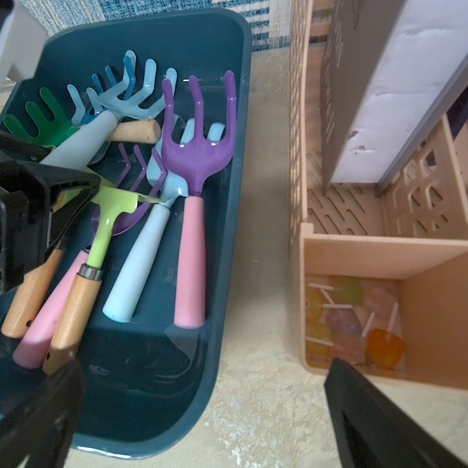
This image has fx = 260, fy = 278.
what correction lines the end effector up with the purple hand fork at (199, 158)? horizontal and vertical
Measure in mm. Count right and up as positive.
(-9, 35)
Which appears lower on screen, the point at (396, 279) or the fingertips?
the fingertips
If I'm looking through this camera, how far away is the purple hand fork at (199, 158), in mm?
251
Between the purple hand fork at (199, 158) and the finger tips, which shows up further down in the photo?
the finger tips
